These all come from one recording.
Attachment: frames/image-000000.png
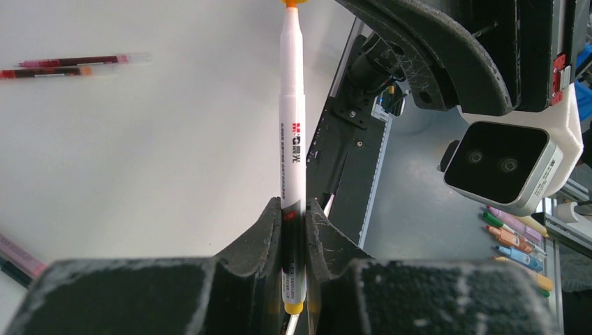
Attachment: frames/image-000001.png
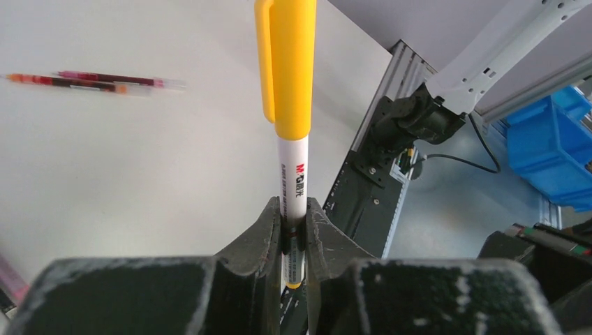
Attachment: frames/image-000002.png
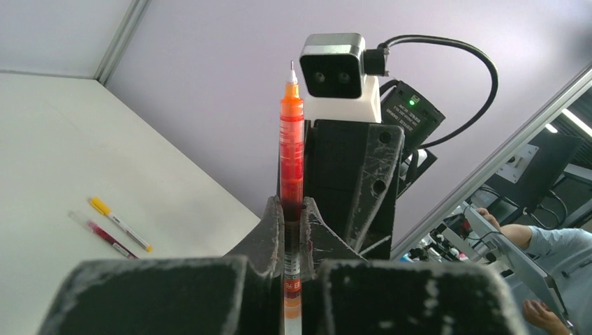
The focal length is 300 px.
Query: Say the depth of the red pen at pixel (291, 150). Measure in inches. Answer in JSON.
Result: {"estimate_in": 4.6}
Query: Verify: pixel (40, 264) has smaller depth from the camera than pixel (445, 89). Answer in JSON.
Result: {"estimate": true}
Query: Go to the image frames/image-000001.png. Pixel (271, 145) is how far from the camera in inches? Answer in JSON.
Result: {"estimate_in": 18.2}
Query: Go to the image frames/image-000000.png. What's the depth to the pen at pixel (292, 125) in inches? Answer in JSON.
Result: {"estimate_in": 4.4}
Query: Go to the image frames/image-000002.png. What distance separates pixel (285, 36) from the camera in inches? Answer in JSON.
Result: {"estimate_in": 31.8}
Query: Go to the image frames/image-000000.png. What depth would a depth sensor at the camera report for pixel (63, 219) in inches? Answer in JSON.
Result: {"estimate_in": 13.3}
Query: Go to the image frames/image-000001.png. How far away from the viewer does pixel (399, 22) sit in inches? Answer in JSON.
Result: {"estimate_in": 27.6}
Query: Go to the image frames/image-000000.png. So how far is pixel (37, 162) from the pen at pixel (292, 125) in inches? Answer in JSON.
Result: {"estimate_in": 14.9}
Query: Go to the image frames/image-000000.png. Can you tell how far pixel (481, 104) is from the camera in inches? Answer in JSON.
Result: {"estimate_in": 5.3}
